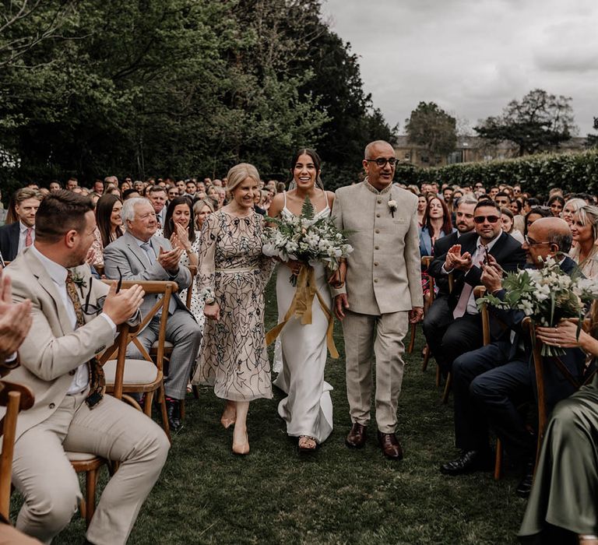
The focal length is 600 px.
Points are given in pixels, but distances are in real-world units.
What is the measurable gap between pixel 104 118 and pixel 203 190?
5.10 m

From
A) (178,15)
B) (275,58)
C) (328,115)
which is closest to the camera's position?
(178,15)

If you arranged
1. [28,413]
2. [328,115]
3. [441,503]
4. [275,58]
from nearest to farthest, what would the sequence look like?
1. [28,413]
2. [441,503]
3. [275,58]
4. [328,115]

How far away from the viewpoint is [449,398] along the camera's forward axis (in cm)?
613

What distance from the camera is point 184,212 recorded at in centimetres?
655

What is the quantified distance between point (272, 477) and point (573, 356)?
2.24m

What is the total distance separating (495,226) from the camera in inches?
209

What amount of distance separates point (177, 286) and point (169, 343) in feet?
2.70

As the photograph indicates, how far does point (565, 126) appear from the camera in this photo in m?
67.8

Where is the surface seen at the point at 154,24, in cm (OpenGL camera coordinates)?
(-458, 787, -1906)

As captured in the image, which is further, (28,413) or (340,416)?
(340,416)

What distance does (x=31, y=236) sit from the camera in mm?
7211

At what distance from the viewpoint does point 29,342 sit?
2857 mm

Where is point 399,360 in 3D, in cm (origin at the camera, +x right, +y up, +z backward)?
(80, -70, -479)

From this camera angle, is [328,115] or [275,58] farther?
[328,115]

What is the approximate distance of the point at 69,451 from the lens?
3125mm

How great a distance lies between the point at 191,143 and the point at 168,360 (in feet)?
69.6

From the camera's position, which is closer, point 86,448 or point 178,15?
point 86,448

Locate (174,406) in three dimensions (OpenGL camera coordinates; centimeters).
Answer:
(-110, -118, -529)

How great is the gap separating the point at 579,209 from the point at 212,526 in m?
4.05

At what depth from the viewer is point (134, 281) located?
4.48 m

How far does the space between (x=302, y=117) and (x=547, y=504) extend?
26724 millimetres

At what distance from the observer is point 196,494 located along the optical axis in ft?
13.4
